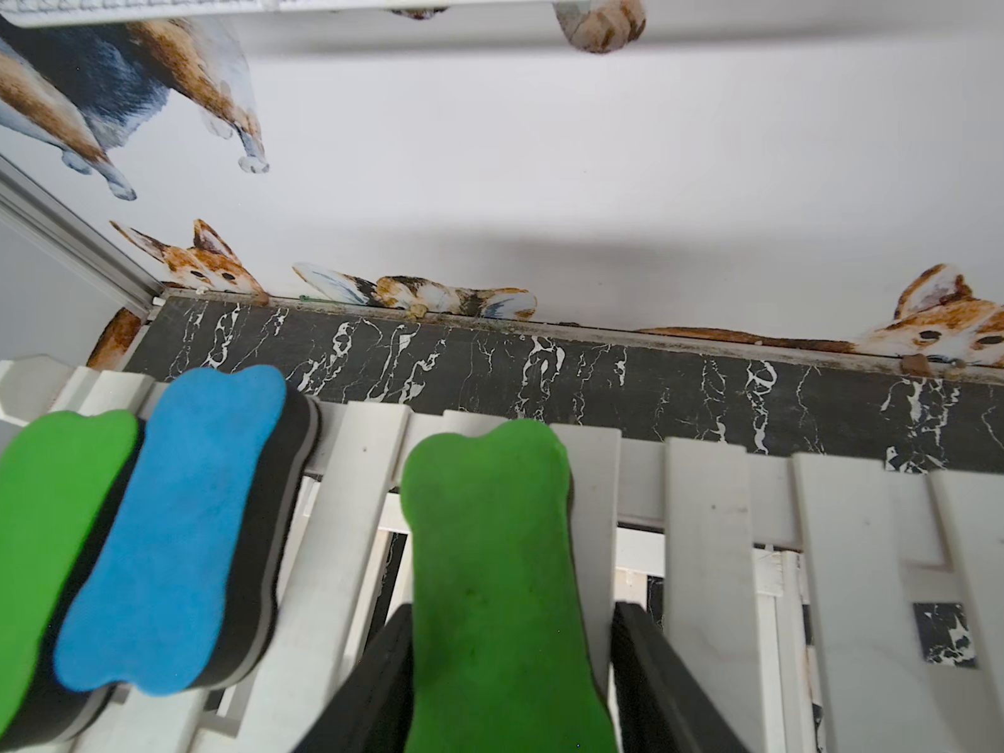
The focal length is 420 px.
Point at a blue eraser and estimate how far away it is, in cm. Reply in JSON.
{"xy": [172, 609], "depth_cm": 9.0}
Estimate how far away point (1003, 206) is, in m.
0.286
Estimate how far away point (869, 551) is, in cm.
9.6
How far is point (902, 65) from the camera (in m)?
0.232
